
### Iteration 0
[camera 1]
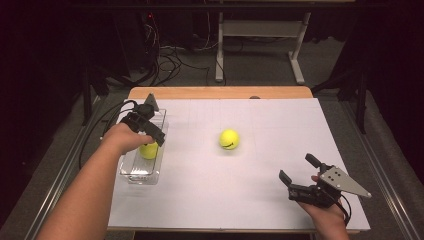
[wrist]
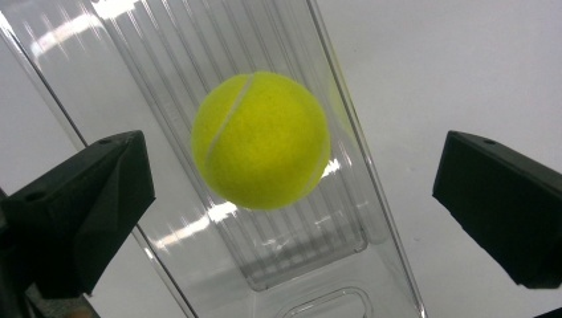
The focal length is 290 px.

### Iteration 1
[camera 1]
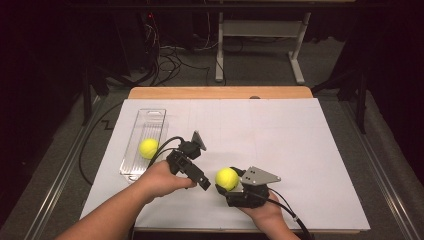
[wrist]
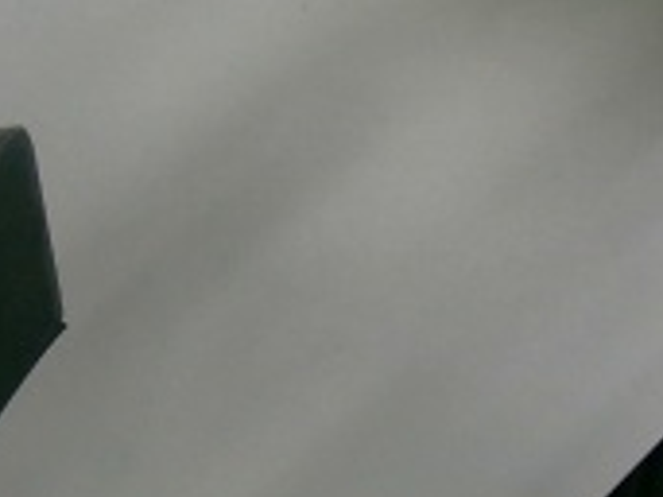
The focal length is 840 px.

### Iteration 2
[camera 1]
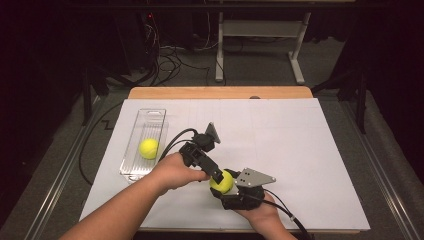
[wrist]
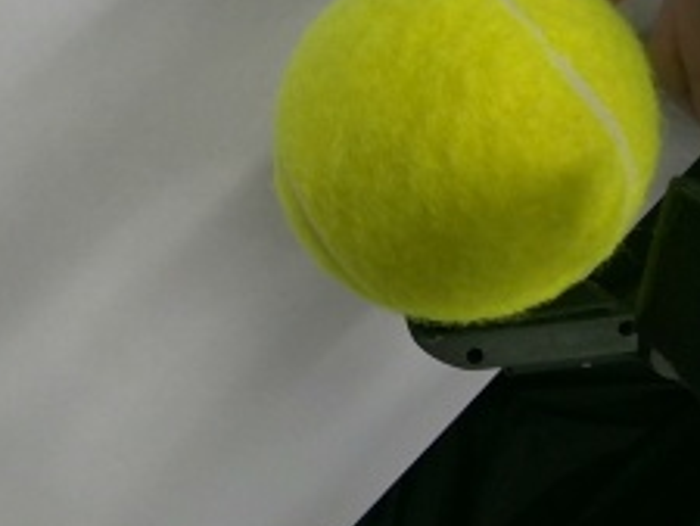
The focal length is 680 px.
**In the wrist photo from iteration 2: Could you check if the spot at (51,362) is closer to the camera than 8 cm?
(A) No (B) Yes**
A

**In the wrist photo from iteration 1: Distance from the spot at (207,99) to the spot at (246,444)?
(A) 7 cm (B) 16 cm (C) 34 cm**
A

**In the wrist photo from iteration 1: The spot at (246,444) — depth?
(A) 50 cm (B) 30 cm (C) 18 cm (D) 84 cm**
C

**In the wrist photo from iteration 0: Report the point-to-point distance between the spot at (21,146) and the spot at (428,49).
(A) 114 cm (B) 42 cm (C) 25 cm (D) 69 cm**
C

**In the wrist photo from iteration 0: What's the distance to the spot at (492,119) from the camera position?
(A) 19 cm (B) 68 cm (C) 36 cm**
A

